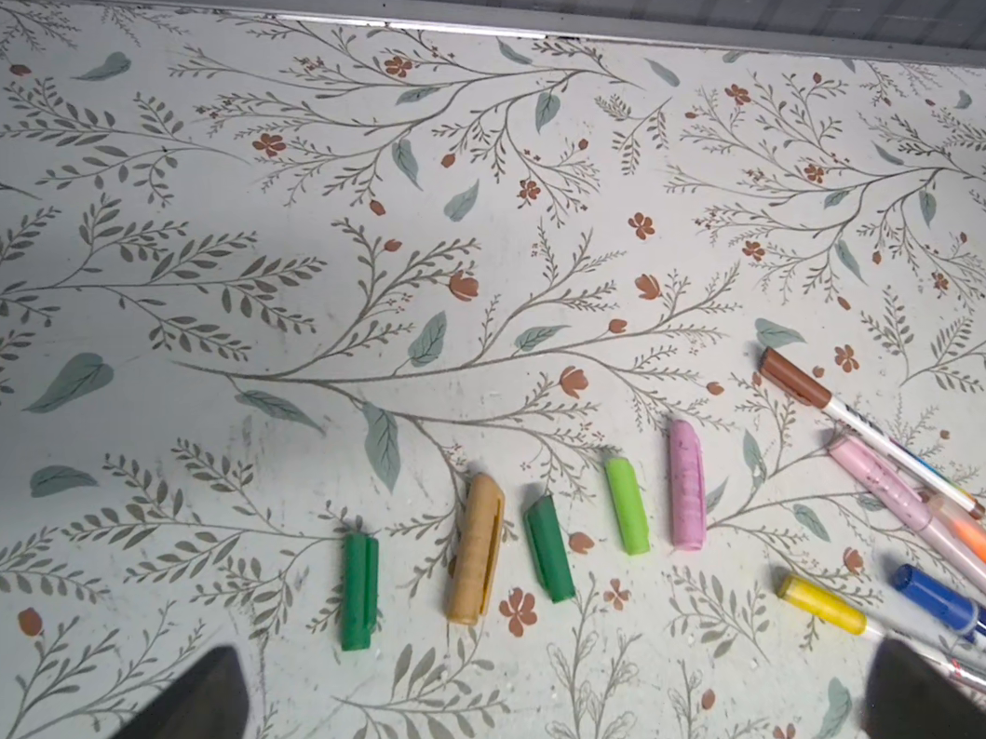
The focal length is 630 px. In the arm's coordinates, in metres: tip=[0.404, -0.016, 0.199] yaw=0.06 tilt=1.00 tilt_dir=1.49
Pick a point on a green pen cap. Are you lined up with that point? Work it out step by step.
Green pen cap: at (623, 484)
Spot straight below the gripper: (445, 695)
Gap right in the picture ~ 0.076 m
Gap up in the picture ~ 0.082 m
Picture right, in the arm's axes = (cos(yaw), sin(yaw)) = (cos(0.06), sin(0.06)) = (0.998, 0.060)
Picture up, in the arm's axes = (-sin(yaw), cos(yaw)) = (-0.060, 0.998)
Move = gap right * picture right + gap up * picture up = 0.076 * (0.998, 0.060) + 0.082 * (-0.060, 0.998) = (0.071, 0.086) m
Goal = tip + move = (0.404, -0.016) + (0.071, 0.086) = (0.475, 0.070) m
Length of the move = sqrt(0.071**2 + 0.086**2) = 0.112 m
Lined up (within 0.02 m)? 0.112 >= 0.02, so no
